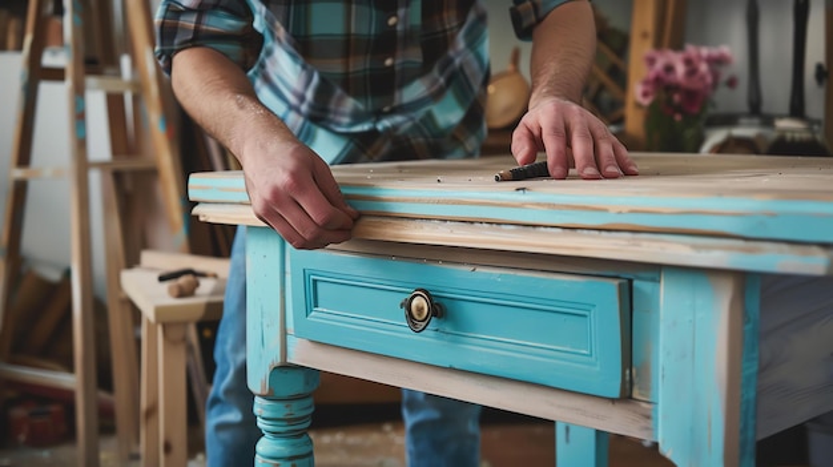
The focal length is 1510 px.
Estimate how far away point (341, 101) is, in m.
1.967
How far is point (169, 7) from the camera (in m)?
1.858
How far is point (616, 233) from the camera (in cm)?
130.3
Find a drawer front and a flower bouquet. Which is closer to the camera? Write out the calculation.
Drawer front: pixel (470, 317), depth ~ 144.0 cm
Flower bouquet: pixel (680, 95), depth ~ 345.2 cm
Comparison: 144.0 < 345.2
Closer to the camera: drawer front
